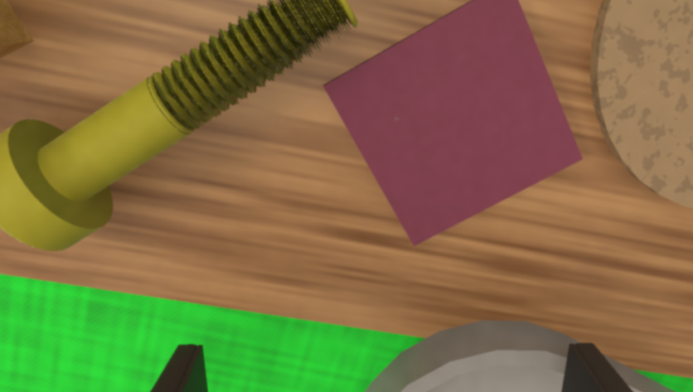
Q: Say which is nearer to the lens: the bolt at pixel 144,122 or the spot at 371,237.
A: bolt at pixel 144,122
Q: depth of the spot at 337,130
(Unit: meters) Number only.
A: 0.142
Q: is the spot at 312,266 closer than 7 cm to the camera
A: nope
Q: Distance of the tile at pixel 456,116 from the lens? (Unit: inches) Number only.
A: 5.5
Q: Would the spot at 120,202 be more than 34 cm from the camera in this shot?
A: nope
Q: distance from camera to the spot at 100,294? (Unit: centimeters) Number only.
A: 15.8
